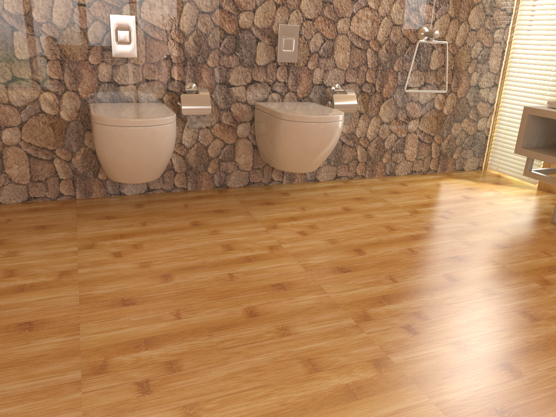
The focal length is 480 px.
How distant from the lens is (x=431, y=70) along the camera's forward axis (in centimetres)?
312

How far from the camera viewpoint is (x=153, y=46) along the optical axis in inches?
96.4

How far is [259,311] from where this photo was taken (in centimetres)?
161

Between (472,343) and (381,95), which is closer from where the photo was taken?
(472,343)

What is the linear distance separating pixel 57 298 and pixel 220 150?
53.7 inches

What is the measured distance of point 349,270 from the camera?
1.93 meters

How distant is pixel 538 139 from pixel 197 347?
7.58 ft

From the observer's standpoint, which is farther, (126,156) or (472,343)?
(126,156)

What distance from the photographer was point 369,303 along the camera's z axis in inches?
66.6

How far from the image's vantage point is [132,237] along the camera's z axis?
2135mm

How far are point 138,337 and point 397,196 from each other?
1896mm

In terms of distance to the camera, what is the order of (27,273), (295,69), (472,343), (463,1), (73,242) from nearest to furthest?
(472,343) → (27,273) → (73,242) → (295,69) → (463,1)

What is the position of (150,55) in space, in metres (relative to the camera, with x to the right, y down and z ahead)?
(-0.65, -0.78, 2.46)

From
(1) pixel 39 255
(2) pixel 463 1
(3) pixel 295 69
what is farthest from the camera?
(2) pixel 463 1

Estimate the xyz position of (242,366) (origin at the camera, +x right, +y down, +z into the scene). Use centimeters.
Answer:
(-10, 44, 134)

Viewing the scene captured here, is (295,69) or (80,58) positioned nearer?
(80,58)

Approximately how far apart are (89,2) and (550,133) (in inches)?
101

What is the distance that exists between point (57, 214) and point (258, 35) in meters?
1.41

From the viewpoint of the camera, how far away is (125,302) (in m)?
1.62

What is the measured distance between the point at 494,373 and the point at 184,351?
883 mm

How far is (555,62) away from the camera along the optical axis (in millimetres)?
3031

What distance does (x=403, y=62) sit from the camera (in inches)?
119

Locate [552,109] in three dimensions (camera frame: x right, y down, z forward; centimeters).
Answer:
(145, -52, 255)
